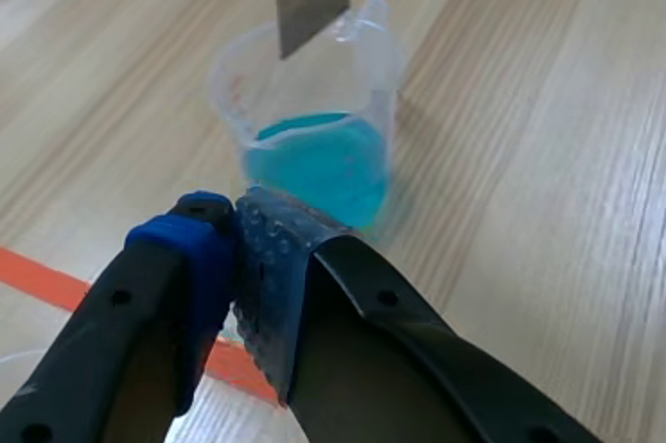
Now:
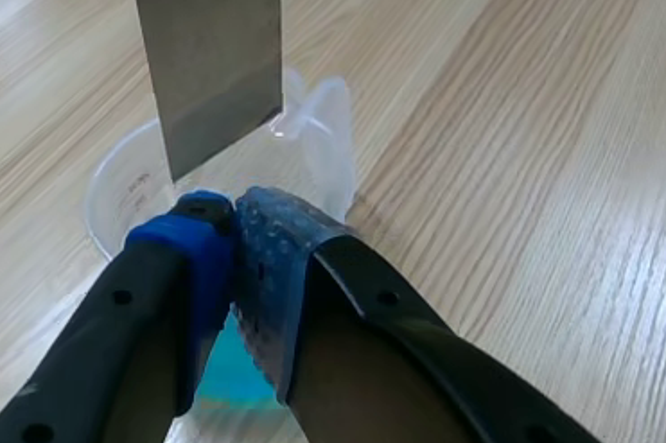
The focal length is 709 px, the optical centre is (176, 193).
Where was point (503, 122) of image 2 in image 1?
[505, 28]
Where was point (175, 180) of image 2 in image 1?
[286, 58]
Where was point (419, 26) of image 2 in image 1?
out of view
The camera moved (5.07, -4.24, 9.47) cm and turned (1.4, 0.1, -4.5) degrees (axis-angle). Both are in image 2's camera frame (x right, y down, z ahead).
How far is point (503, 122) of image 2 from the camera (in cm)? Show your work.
In image 1: (505, 28)
Lens distortion: small
Corrected for the turn = (505, 28) rotated by (-1.4, -0.1, 4.5) degrees = (513, 72)
Disparity in y = 72 − 122 = -50 px
Pixels from centre = 72 − 193 = -121 px
Depth = (focal length × move down − pixels from centre × move ahead) ÷ disparity = (709 × (-4.24) − (-121) × 9.47) ÷ (-50) = (-3006.16 − (-1145.87)) ÷ (-50) = -1860.29 ÷ (-50) = 37.2 cm
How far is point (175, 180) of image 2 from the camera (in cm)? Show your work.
In image 1: (286, 58)
Lens distortion: small
Corrected for the turn = (286, 58) rotated by (-1.4, -0.1, 4.5) degrees = (294, 85)
Disparity in x = 294 − 175 = 119 px
Pixels from centre = 294 − 176 = 118 px
Depth = (focal length × move right − pixels from centre × move ahead) ÷ disparity = (709 × 5.07 − 118 × 9.47) ÷ 119 = (3594.63 − 1117.46) ÷ 119 = 2477.17 ÷ 119 = 20.8 cm
